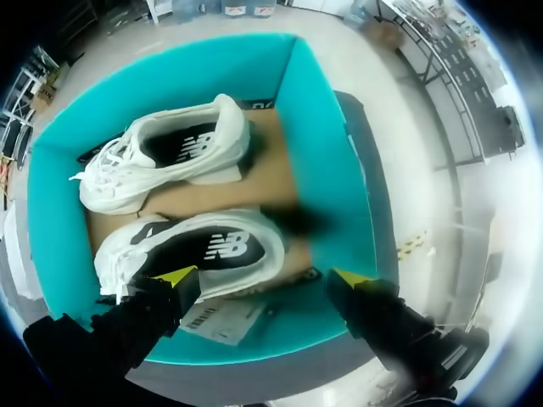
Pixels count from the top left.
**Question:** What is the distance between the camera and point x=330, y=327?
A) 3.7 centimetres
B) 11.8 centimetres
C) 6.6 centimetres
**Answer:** B)

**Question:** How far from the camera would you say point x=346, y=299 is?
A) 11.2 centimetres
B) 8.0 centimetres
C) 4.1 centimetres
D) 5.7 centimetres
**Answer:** B)

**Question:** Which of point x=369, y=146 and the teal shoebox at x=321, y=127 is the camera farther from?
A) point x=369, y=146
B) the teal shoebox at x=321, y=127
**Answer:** A)

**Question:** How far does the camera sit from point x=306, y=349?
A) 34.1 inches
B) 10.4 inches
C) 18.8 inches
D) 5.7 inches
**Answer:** B)

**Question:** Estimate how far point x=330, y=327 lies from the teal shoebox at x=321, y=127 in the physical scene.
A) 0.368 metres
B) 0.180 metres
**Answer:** B)

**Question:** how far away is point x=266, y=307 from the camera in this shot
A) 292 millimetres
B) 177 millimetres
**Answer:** B)

